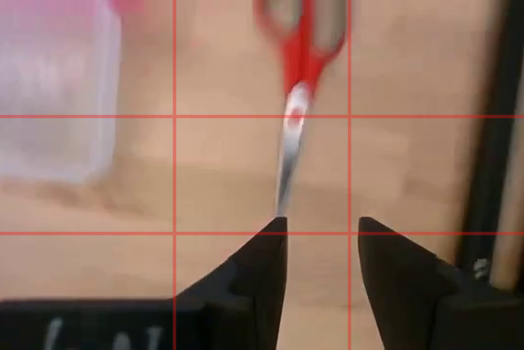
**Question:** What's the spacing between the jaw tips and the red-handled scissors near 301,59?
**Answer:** I'd put it at 153 mm.

